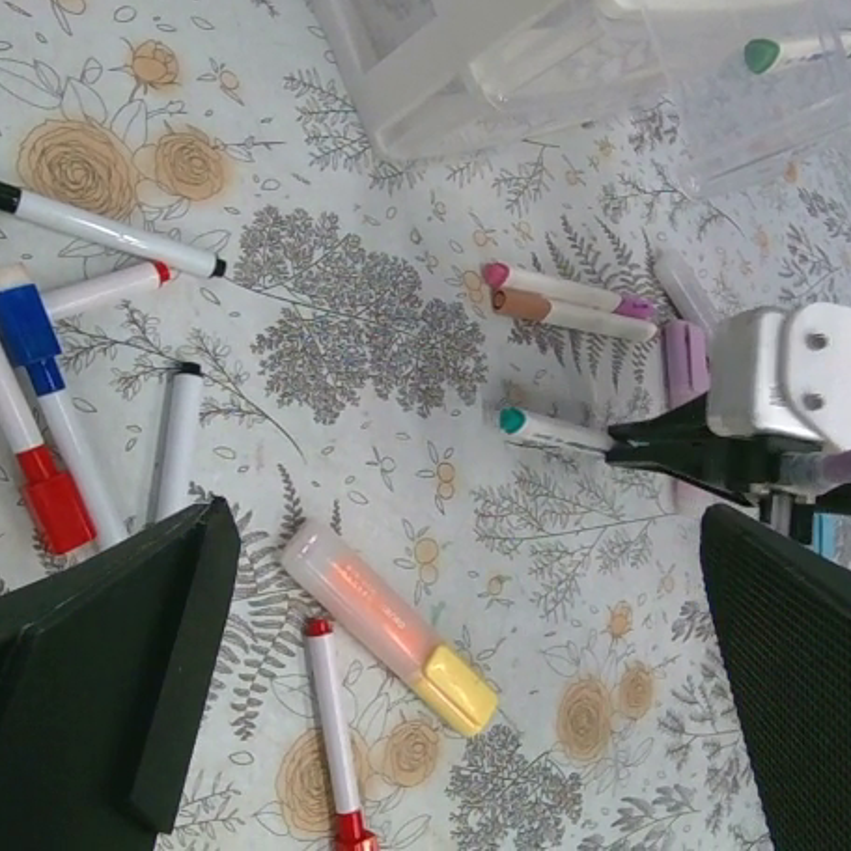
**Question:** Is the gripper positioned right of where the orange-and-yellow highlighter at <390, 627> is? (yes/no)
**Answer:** Yes

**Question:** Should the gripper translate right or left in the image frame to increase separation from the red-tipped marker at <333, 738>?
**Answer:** right

